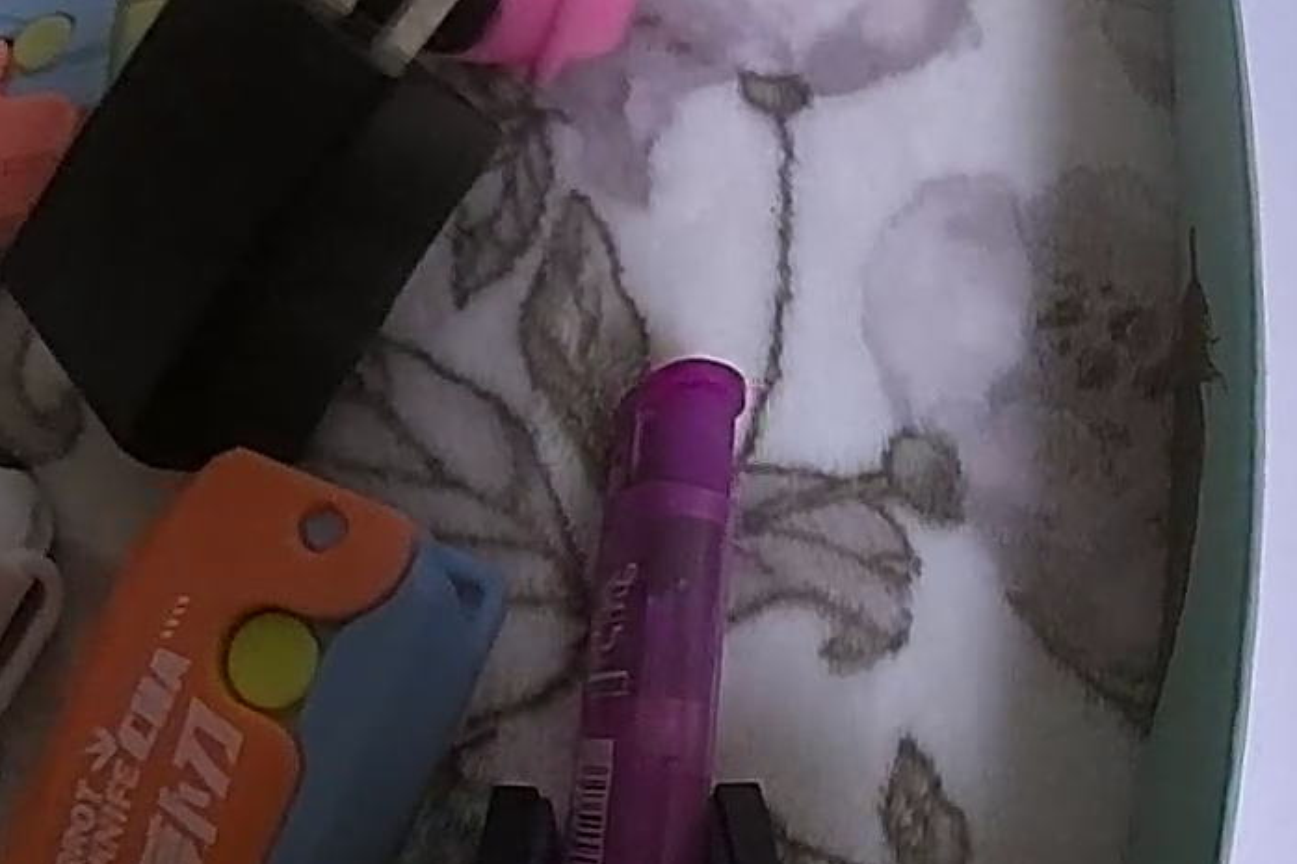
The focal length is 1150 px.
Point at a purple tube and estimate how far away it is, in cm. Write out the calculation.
Pixel: (668, 506)
Endpoints: (578, 728), (713, 741)
Apparent size = sqrt((713 - 578)**2 + (741 - 728)**2) = 136 px
True size ~ 1.4 cm
Distance = focal length * true size / apparent size = 1150 * 1.4 / 136 = 11.8 cm
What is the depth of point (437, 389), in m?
0.14
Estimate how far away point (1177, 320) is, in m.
0.14
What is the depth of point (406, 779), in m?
0.12
